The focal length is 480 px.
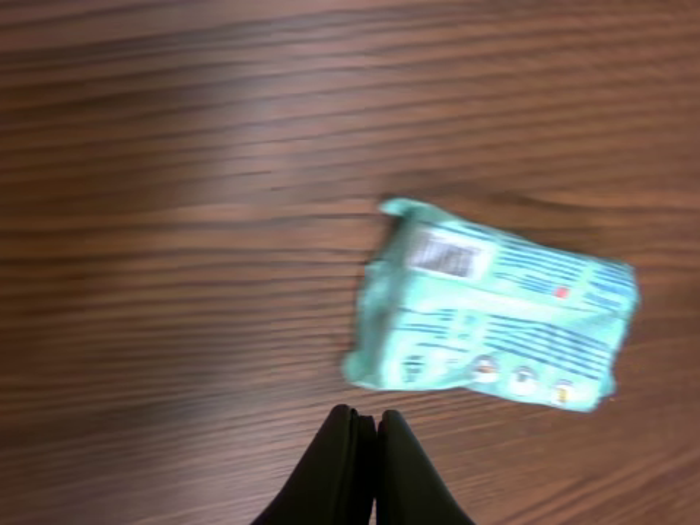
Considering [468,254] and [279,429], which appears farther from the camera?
[279,429]

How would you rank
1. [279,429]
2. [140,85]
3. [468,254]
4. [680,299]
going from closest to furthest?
[140,85]
[468,254]
[279,429]
[680,299]

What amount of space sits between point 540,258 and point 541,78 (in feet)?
0.259

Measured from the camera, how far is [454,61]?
0.613 feet

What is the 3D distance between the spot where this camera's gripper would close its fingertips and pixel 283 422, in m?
0.115

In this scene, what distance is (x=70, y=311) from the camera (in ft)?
0.546

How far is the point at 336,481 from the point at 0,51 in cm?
16.0

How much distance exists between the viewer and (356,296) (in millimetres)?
197

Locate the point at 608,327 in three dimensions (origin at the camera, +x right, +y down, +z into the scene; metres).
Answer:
(0.113, 0.028, 0.202)

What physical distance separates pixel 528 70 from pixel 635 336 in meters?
0.157

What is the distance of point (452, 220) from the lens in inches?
7.04

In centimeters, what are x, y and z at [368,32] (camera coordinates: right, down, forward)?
(0.7, -8.5, 17.4)

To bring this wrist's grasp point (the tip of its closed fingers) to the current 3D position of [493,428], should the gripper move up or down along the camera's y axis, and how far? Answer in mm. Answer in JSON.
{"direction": "down", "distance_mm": 50}

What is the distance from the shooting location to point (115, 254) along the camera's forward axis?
0.167 metres

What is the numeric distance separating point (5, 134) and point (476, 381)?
19.0 centimetres

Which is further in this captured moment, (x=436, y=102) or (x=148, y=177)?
(x=436, y=102)

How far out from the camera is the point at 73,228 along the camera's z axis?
16.1cm

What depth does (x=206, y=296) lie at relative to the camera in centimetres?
17.9

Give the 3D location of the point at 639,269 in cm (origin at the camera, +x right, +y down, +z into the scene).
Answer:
(15.3, 0.3, 24.3)

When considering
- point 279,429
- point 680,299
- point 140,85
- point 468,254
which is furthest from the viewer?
point 680,299

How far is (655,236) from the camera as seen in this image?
0.791 ft

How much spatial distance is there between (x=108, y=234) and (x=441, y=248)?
0.388 feet

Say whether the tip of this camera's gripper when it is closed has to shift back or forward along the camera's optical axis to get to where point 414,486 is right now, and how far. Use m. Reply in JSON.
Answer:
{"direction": "back", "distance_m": 0.033}

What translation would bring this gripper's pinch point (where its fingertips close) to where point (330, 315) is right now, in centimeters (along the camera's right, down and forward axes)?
(-1.0, -1.2, 10.1)

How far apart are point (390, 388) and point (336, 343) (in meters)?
0.029

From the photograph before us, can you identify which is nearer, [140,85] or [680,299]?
[140,85]

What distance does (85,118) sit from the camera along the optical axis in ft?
0.507
